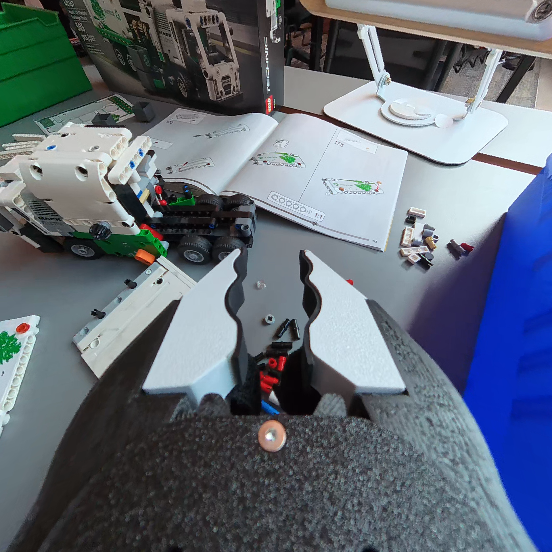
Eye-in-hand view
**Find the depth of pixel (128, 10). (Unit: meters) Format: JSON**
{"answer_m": 0.33}

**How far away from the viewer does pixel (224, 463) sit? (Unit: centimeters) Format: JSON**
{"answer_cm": 5}

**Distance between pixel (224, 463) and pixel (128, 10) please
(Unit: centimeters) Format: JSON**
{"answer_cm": 54}

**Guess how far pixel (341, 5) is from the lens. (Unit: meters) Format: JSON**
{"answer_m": 0.25}

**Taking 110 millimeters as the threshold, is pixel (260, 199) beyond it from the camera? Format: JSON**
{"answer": true}

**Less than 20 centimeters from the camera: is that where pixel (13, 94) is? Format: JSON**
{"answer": false}

